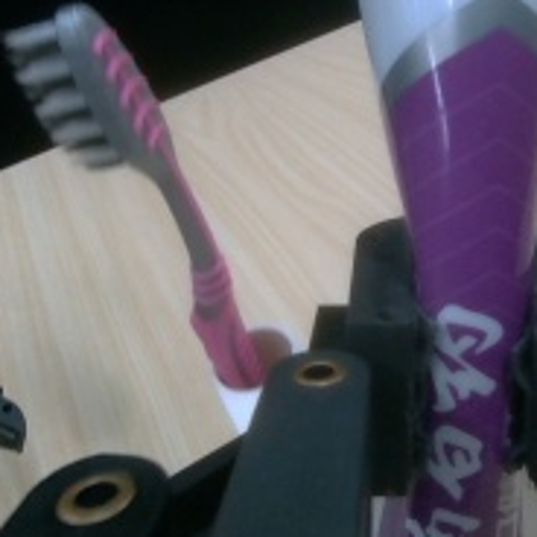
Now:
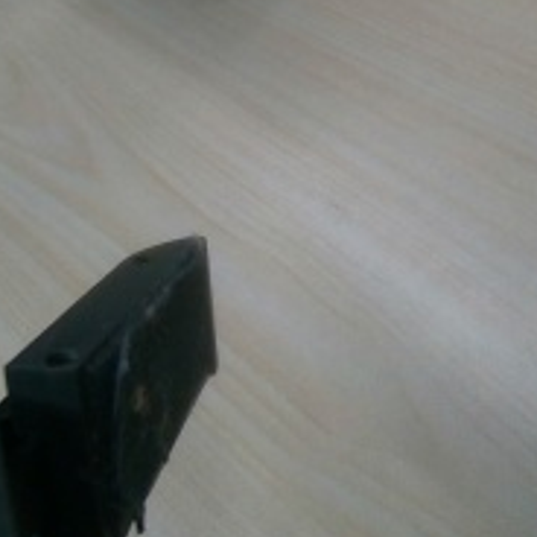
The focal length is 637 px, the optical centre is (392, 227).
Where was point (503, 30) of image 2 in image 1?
out of view
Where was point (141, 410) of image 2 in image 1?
on the gripper
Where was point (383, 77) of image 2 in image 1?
out of view
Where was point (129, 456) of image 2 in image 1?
on the gripper
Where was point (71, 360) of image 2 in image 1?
on the gripper
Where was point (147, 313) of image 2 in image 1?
on the gripper
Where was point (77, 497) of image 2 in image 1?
on the gripper
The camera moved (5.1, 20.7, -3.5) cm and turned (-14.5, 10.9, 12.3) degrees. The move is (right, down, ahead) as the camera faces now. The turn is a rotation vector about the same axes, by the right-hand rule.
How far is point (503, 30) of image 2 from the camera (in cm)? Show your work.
In image 1: out of view, so can't triangulate
Depth ≈ 19.1 cm
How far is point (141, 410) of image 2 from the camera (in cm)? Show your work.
In image 1: it moves with the camera, so can't triangulate
Depth ≈ 7.2 cm
